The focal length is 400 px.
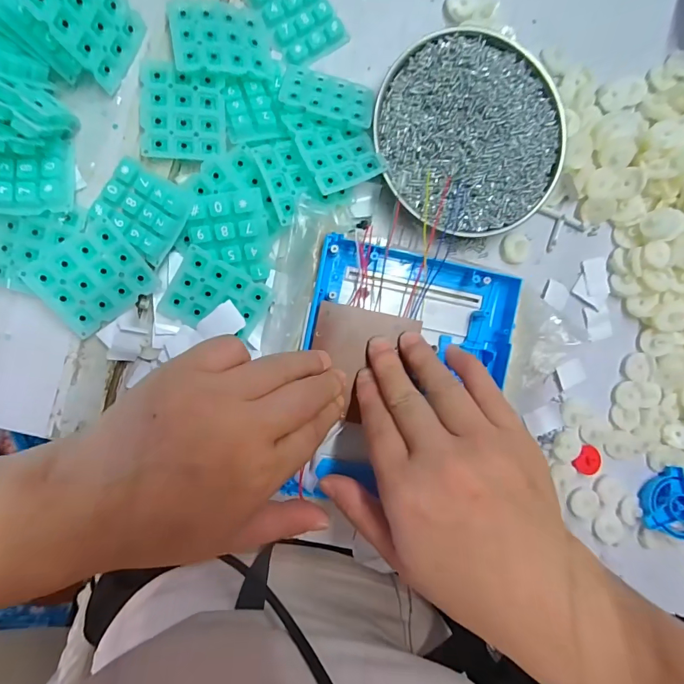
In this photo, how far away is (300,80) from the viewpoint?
0.865ft

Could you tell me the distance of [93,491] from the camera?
16.5 centimetres

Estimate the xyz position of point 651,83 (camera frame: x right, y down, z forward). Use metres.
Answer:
(0.243, -0.203, 0.314)

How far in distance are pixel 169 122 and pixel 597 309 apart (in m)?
0.34

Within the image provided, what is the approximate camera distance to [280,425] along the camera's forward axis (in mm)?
187

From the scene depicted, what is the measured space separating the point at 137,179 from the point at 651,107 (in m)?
0.38

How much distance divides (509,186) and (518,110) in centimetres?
5.2

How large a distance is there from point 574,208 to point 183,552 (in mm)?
349

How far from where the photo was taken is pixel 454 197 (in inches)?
11.02

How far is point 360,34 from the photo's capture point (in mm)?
288

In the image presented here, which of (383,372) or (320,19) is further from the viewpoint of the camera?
(320,19)

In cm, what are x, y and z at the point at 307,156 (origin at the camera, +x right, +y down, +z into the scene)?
(-2.2, -11.7, 25.2)

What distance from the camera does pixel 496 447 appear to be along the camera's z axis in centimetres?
19.0

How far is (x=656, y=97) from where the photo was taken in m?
0.31

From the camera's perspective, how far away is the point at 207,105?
0.25 metres

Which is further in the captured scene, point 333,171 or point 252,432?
point 333,171

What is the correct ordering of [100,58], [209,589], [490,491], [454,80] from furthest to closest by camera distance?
[209,589] > [454,80] > [100,58] > [490,491]

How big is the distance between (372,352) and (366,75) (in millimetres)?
199

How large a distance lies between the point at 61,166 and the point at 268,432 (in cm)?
20.6

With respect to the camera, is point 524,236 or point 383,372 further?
point 524,236

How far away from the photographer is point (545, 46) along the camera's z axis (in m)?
0.30

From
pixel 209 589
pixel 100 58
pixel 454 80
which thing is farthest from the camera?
pixel 209 589

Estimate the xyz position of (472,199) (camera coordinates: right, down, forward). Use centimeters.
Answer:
(9.1, -9.9, 27.9)
